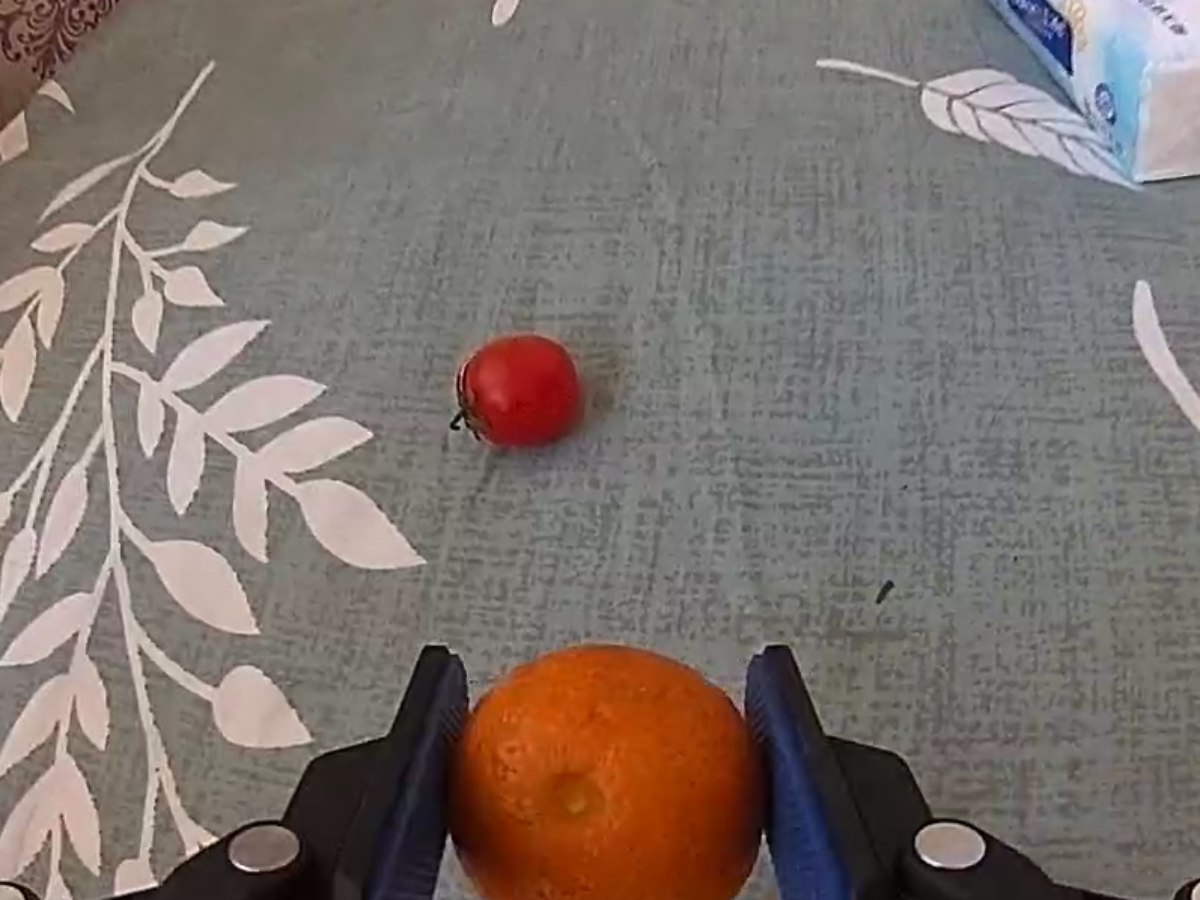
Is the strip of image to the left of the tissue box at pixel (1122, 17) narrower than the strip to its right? No
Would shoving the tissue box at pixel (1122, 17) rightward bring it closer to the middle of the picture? No
